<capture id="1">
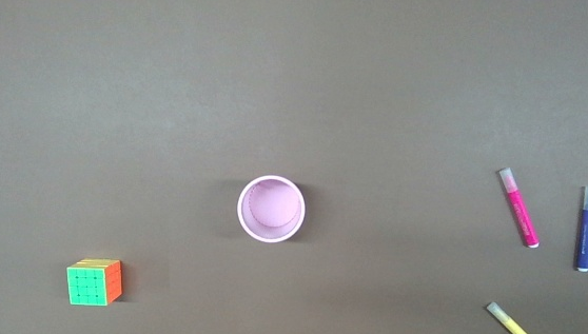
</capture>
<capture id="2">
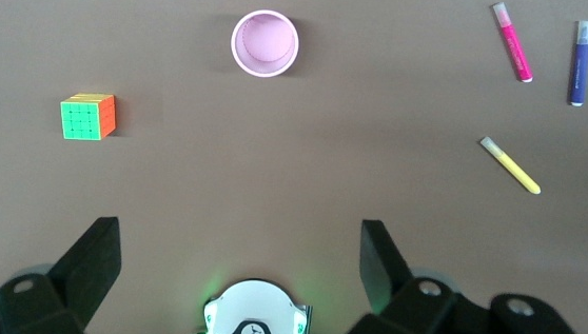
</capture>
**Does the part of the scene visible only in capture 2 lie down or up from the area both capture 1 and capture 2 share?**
down

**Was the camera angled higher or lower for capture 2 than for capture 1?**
lower

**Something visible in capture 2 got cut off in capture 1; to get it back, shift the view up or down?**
down

